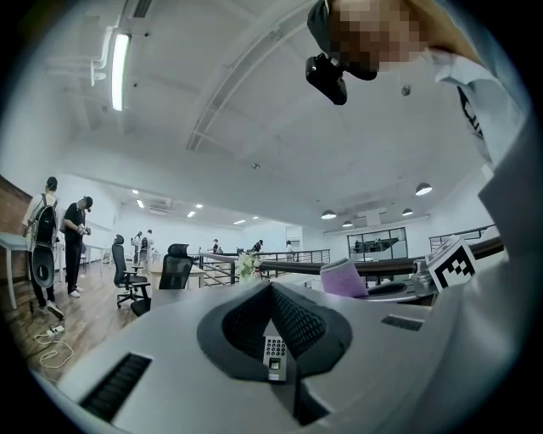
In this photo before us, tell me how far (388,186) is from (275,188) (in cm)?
503.5

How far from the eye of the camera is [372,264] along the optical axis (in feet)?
1.861

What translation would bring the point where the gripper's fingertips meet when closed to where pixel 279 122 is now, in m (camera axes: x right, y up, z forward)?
(0.169, 2.059, 2.233)

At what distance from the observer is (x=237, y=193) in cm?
351.4

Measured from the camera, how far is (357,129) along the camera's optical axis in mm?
2355

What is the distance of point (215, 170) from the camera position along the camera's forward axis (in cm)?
309.9

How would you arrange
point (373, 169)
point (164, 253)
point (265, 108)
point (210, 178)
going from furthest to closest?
1. point (164, 253)
2. point (373, 169)
3. point (210, 178)
4. point (265, 108)

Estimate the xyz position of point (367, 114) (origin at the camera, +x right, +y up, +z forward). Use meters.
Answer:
(2.087, 2.219, 1.924)

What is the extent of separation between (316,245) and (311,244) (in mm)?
339

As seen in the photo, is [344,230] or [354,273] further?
[344,230]

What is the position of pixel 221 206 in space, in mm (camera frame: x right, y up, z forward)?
(-1300, 280, 3191)

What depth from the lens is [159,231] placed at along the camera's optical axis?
16.184 feet

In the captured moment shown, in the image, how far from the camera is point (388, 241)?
501.4cm

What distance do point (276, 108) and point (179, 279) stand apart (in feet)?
10.389

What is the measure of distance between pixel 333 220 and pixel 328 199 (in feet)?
3.552

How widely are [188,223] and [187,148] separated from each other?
4.392m

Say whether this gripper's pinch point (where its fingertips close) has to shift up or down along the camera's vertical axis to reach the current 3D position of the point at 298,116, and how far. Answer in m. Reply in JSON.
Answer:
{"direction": "up", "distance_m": 2.112}

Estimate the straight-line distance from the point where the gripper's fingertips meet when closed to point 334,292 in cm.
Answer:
14.5

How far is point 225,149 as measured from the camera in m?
3.000

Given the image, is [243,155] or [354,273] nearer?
[354,273]

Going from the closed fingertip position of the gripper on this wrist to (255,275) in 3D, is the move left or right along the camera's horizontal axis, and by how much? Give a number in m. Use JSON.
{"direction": "left", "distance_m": 0.113}

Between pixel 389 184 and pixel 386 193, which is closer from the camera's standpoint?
pixel 389 184

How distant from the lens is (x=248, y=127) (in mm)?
2436

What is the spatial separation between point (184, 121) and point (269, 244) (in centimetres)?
503.4

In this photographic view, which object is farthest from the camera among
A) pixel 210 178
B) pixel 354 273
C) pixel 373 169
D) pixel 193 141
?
pixel 373 169

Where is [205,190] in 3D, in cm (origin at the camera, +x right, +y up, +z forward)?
(-160.8, 66.3, 292.0)

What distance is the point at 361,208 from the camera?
577.8 centimetres
